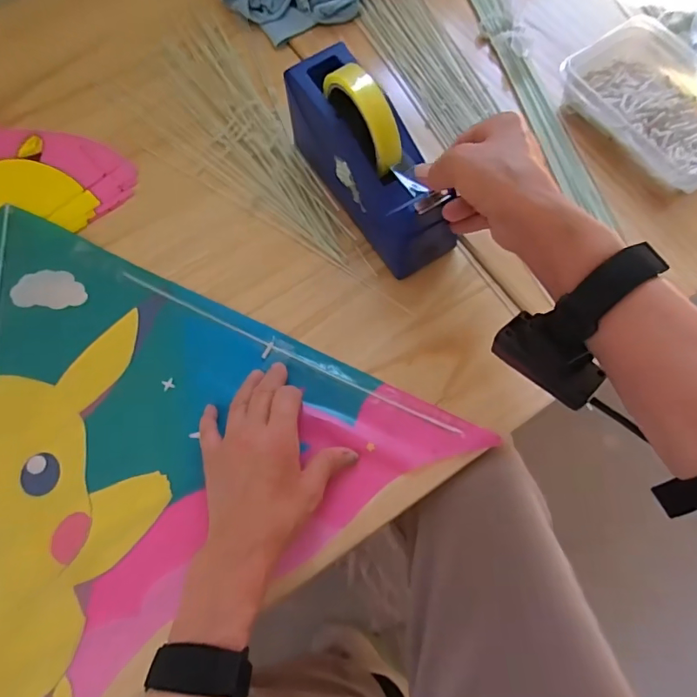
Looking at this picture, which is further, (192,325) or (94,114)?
(94,114)

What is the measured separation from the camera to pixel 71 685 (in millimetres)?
389

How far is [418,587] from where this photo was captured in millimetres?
430

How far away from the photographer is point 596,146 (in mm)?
505

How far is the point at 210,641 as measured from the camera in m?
0.299

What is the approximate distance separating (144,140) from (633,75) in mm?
521

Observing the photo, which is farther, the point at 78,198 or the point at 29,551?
the point at 78,198

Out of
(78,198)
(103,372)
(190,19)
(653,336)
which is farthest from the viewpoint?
(190,19)

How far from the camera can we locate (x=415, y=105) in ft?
1.758

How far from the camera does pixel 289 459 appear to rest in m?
0.374

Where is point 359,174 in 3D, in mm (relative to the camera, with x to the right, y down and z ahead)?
(10, -153, 434)

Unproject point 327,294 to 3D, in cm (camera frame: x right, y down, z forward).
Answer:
(-2.0, -5.2, 47.8)

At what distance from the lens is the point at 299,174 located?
0.513m

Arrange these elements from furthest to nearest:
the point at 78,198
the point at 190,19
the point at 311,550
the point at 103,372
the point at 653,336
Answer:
1. the point at 190,19
2. the point at 78,198
3. the point at 103,372
4. the point at 311,550
5. the point at 653,336

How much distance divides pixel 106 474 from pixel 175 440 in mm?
66

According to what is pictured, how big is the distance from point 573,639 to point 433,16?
65.2cm

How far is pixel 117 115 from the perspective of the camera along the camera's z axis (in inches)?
21.89

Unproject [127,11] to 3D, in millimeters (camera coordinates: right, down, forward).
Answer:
(-267, -407, 598)

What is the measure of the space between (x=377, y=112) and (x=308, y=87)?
0.084 m

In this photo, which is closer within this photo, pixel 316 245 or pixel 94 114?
pixel 316 245

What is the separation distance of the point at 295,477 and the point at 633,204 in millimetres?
424

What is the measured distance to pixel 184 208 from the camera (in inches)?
20.41

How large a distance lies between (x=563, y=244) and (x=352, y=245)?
0.243m
